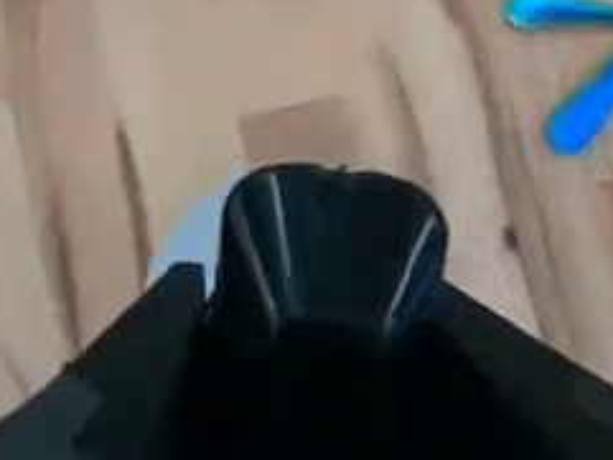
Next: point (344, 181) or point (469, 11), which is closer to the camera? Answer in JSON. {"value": "point (344, 181)"}
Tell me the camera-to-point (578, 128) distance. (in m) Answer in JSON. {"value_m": 0.335}
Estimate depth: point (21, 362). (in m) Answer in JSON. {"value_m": 0.322}
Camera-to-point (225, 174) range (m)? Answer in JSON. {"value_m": 0.326}
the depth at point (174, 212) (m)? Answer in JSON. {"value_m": 0.325}
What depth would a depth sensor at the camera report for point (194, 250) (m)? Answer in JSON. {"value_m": 0.326}
